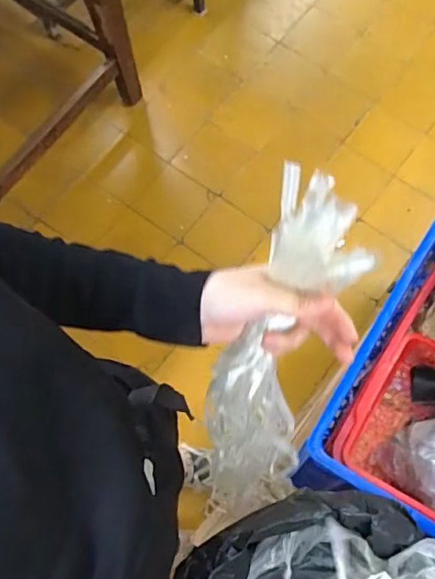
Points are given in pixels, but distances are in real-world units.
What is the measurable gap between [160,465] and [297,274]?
230 millimetres

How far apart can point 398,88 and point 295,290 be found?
5.222 ft

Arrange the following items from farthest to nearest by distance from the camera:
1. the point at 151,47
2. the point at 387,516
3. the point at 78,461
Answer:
1. the point at 151,47
2. the point at 387,516
3. the point at 78,461

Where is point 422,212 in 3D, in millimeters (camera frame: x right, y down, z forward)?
(620, -229, 1639)

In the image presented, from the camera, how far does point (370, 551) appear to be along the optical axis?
618 mm

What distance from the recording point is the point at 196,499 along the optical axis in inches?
53.05

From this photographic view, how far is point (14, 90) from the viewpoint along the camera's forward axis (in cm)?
204.9

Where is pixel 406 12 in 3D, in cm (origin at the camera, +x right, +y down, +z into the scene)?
(62.6, -90.0, 188.0)

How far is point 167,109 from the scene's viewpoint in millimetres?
1841

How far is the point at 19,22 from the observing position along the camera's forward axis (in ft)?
6.37

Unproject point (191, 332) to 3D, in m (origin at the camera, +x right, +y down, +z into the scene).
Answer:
(-0.020, 0.035, 0.432)

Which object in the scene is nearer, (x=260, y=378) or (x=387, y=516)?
(x=260, y=378)

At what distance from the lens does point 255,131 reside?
1763 mm

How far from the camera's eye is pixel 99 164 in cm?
183.4

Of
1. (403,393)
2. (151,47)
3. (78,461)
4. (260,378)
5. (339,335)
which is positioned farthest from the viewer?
(151,47)

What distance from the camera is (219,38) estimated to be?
6.253 feet

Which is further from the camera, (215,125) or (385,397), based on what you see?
(215,125)

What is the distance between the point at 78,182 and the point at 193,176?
1.271ft

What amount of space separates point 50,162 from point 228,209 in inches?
24.10

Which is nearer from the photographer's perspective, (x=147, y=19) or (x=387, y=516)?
(x=387, y=516)

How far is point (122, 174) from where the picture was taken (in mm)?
1827

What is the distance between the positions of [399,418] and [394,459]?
0.10m

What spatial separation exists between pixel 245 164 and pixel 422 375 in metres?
0.97
